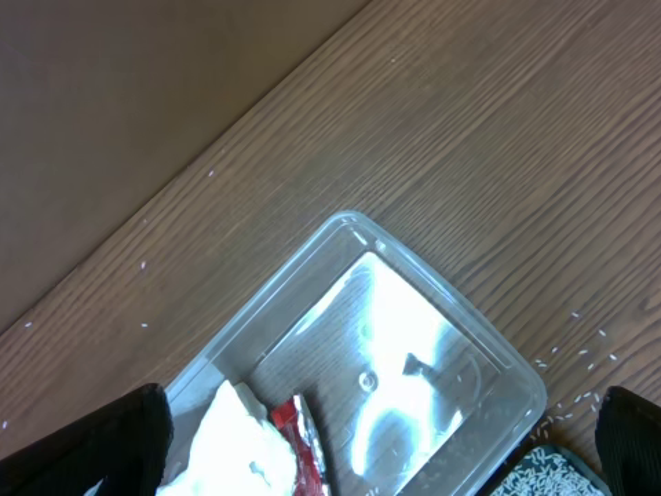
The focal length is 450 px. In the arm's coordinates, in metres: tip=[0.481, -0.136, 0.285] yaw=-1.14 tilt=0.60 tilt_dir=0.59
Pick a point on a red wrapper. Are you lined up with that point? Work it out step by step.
Red wrapper: at (292, 419)
Going straight down, the gripper lands at: (420, 344)
Error right in the picture ≈ -0.101 m
Error up in the picture ≈ -0.059 m
Picture right, in the arm's axes = (cos(yaw), sin(yaw)) = (cos(-1.14), sin(-1.14)) = (0.418, -0.909)
Picture up, in the arm's axes = (-sin(yaw), cos(yaw)) = (0.909, 0.418)
Move = error right × picture right + error up × picture up = -0.101 × (0.418, -0.909) + (-0.059) × (0.909, 0.418) = (-0.096, 0.067) m
Goal = tip + move = (0.481, -0.136) + (-0.096, 0.067) = (0.385, -0.069) m
Distance to move = √((-0.096)² + 0.067²) = 0.117 m
Lined up (within 0.02 m)? 0.117 ≥ 0.02, so no
